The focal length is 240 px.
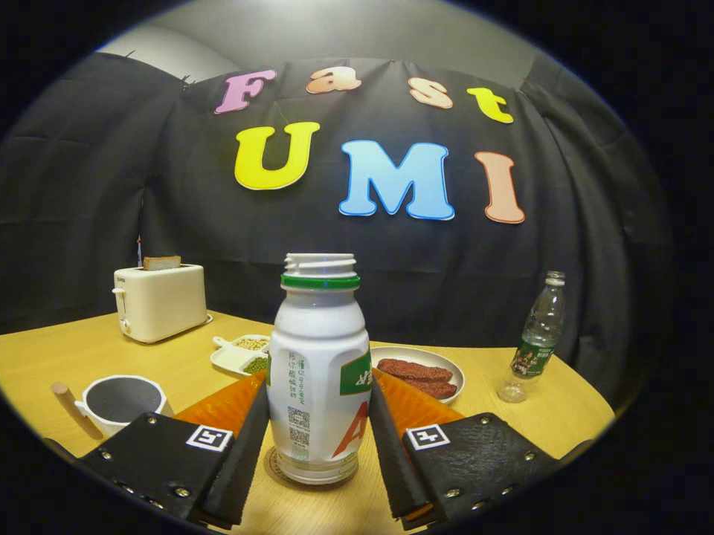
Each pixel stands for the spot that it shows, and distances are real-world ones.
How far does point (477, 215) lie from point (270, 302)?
2.422ft

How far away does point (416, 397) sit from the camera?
10.6cm

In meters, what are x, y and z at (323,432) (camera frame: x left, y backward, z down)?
(0.013, -0.097, 0.096)

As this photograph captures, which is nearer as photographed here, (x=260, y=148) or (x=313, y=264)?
(x=313, y=264)

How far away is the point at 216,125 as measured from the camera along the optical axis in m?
0.74

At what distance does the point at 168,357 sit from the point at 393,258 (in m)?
0.64

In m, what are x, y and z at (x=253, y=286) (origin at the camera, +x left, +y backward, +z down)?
(0.341, -0.753, 0.071)

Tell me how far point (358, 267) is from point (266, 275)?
0.30 meters

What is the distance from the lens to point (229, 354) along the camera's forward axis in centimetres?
37.9

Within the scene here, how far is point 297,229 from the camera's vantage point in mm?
731

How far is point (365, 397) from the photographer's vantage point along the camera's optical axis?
110 mm

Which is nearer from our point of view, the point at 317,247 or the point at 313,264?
the point at 313,264

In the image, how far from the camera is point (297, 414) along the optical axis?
0.320 feet

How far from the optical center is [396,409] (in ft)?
0.31

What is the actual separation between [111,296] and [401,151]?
1.31m

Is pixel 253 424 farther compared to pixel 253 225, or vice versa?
pixel 253 225

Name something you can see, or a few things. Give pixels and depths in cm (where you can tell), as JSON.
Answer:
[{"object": "white bottle", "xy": [320, 371], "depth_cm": 9.6}, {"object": "clear water bottle", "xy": [537, 334]}, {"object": "cup", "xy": [122, 400]}, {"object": "round coaster", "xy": [277, 469]}, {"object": "toaster", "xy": [161, 302], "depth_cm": 40.6}]

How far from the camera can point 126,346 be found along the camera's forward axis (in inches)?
12.27
